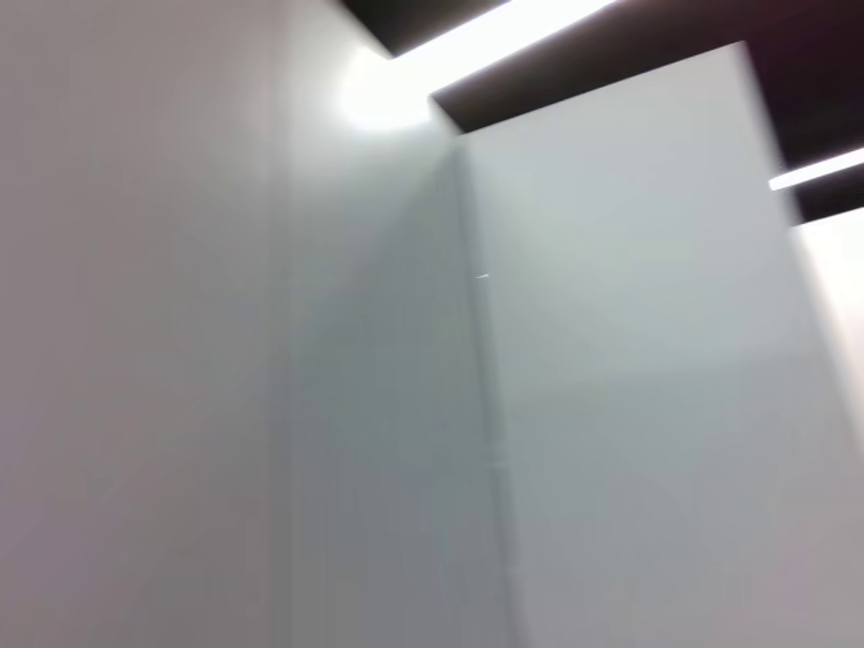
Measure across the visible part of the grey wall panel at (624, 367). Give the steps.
True span ≈ 39.2 cm
Edges: (490, 384), (824, 342)
Span in the image = √((824 - 490)² + (384 - 342)²) = 337 px
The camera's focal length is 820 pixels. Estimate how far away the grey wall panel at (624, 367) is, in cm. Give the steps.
Depth = focal length · true span / span in the image = 820 · 39.2 / 337 = 95.4 cm
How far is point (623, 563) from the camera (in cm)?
90.0
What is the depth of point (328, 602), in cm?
70.7
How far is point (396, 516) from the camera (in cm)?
83.4
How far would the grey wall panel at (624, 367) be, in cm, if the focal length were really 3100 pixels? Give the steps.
Depth = focal length · true span / span in the image = 3100 · 39.2 / 337 = 360.6 cm
